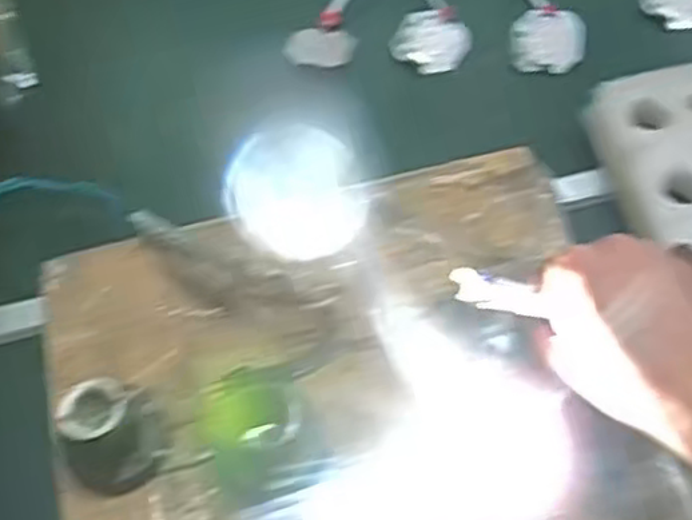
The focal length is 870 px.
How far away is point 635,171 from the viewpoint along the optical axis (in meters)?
0.563

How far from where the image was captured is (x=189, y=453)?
484mm

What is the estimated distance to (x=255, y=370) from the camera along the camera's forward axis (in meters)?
0.507

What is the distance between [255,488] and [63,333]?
15.9 cm

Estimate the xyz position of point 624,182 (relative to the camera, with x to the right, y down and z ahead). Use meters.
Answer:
(0.184, -0.051, 0.570)

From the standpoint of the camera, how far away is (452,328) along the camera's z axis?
523 mm

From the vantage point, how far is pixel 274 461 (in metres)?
0.476

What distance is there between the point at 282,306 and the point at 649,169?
0.251 meters

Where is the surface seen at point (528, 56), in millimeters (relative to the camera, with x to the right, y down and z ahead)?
(139, -154, 664)

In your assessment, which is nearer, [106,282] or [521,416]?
[521,416]

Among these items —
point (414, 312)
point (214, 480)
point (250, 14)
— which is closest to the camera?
point (214, 480)

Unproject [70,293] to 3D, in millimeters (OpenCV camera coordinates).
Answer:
(-172, 21, 552)

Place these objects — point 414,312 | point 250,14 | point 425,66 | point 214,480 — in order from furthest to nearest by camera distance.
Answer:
1. point 250,14
2. point 425,66
3. point 414,312
4. point 214,480

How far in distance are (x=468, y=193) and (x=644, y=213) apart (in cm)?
11.4

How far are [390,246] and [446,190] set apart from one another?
5.9cm

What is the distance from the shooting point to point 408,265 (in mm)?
546

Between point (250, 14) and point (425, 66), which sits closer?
point (425, 66)

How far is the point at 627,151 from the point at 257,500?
32.2 centimetres

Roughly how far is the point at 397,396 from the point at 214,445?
10.8 cm

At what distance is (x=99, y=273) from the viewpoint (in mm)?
558

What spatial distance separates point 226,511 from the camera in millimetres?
470

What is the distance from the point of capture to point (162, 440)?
0.488 metres

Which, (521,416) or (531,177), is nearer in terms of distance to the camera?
(521,416)
